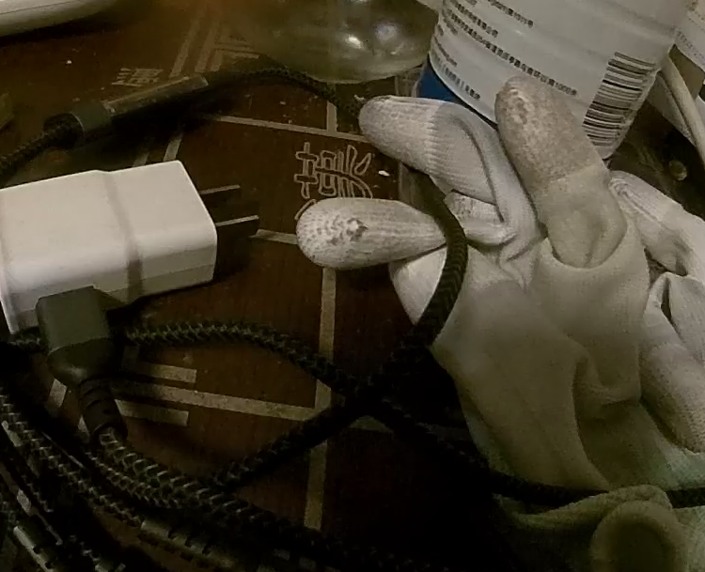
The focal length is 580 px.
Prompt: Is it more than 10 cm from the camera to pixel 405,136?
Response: yes

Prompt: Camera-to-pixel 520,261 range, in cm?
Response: 14.1

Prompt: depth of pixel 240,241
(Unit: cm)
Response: 14.5

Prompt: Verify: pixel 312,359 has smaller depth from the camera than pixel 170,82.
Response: yes

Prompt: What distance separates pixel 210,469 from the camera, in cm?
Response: 11.5

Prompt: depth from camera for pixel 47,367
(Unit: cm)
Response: 11.8

